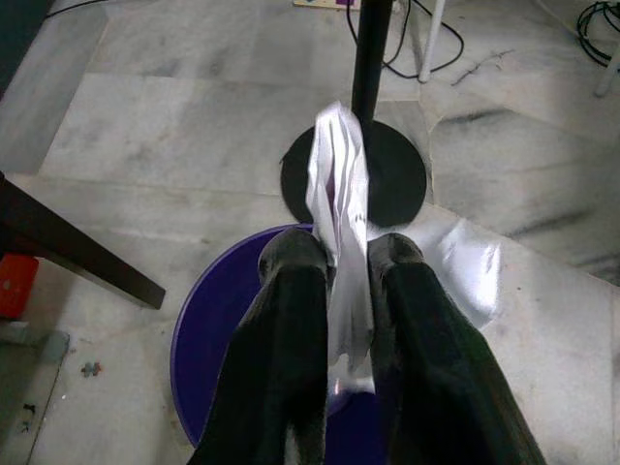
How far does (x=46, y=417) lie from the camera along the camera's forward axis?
635mm

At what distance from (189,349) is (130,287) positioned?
9.22 inches

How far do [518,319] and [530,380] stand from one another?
9.8cm

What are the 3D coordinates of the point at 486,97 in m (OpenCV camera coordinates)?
(0.384, -0.285, 0.848)

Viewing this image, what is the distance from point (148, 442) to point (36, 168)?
591 mm

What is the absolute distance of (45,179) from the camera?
799mm

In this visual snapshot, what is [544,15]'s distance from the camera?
36.43 inches

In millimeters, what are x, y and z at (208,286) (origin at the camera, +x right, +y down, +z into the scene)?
(-107, 61, 411)

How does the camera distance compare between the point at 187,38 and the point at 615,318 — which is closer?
the point at 615,318

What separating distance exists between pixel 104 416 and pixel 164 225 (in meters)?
0.34

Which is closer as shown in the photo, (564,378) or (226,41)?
(564,378)

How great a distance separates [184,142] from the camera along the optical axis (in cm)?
82.7

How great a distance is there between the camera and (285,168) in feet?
2.57

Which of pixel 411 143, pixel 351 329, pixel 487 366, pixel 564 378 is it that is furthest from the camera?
pixel 411 143

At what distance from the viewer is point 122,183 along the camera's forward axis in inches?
31.17

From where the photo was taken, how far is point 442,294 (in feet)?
0.23

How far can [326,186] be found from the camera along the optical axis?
93mm

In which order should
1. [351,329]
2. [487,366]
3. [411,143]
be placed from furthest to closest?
[411,143]
[351,329]
[487,366]

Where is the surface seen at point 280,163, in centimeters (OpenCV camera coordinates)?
(-6.1, -13.3, 80.4)

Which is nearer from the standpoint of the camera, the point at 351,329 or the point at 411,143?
the point at 351,329

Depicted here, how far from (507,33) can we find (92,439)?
1.17 meters

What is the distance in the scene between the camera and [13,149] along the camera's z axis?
0.82 meters

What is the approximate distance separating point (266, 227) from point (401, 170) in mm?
284
